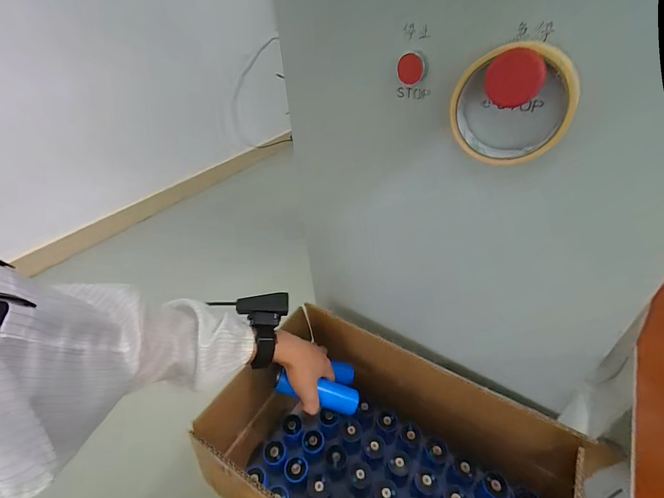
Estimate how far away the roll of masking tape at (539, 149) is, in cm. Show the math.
Edges: (449, 101), (579, 100)
Actual size ≈ 10.3 cm
Size in pixels = √((579 − 449)² + (101 − 100)²) = 130 px
Focal length ≈ 330 px
Distance = focal length × actual size ÷ size in pixels = 330 × 10.3 ÷ 130 = 26.1 cm
